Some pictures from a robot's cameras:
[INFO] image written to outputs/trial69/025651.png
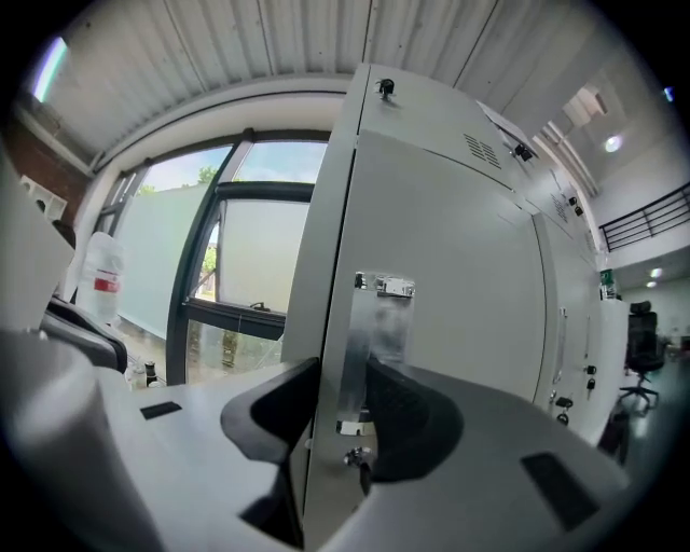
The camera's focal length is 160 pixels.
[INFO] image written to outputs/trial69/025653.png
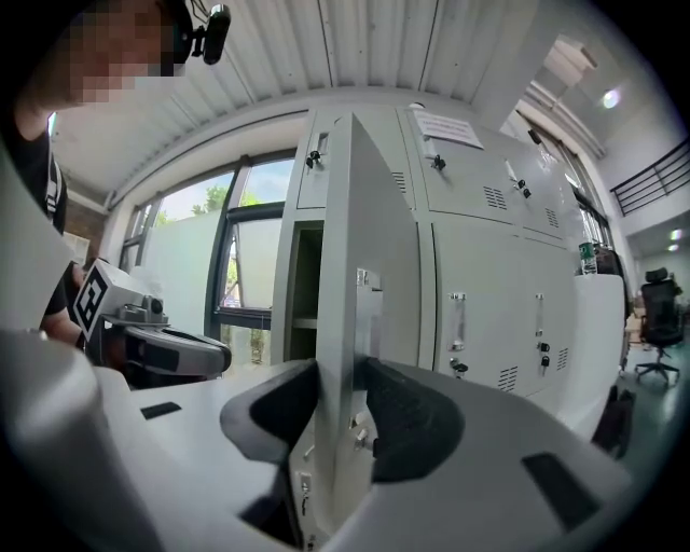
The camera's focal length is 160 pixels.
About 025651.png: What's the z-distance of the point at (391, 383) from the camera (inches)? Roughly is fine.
approximately 3 inches
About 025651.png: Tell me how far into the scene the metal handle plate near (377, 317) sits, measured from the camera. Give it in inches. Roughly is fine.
approximately 4 inches
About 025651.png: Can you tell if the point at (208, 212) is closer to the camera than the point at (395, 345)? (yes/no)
no
